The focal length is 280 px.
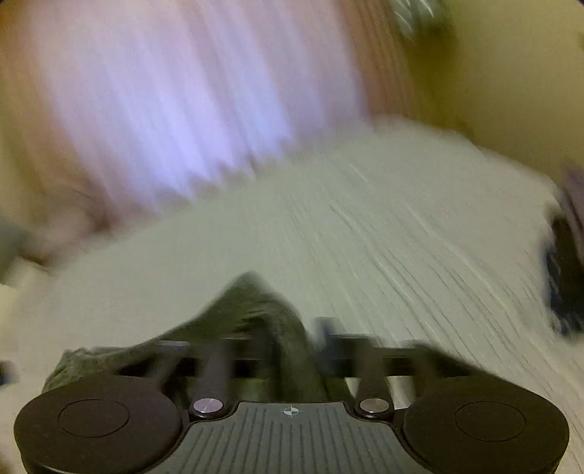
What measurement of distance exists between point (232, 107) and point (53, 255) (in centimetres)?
121.7

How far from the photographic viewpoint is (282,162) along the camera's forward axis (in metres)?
1.098

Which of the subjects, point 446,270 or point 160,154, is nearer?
point 446,270

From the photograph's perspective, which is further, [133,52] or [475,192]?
[133,52]

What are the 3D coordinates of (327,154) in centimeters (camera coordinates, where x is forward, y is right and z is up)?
(101.6, 13.3, 30.9)

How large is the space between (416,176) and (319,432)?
29.63 inches

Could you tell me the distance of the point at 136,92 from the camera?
115.7 centimetres

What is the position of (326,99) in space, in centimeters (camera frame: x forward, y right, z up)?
(139.4, 19.1, 75.0)

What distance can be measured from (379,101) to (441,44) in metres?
0.601

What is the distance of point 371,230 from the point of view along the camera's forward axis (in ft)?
1.879

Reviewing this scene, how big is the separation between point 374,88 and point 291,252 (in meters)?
1.270

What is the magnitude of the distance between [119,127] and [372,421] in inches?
63.83

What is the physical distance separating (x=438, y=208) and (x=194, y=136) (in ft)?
4.029

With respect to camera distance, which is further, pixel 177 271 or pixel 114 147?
pixel 114 147

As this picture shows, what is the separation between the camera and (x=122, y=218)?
1403mm

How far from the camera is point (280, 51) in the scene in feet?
4.070

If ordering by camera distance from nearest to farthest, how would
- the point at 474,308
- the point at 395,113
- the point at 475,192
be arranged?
1. the point at 474,308
2. the point at 475,192
3. the point at 395,113

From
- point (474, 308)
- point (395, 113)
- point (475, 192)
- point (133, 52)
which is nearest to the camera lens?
point (474, 308)

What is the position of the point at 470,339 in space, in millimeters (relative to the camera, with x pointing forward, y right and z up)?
(310, 247, -136)

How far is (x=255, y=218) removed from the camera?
30.15 inches

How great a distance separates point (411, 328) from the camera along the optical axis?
361 millimetres

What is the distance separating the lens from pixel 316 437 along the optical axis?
4.6 centimetres

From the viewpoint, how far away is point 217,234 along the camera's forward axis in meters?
0.758
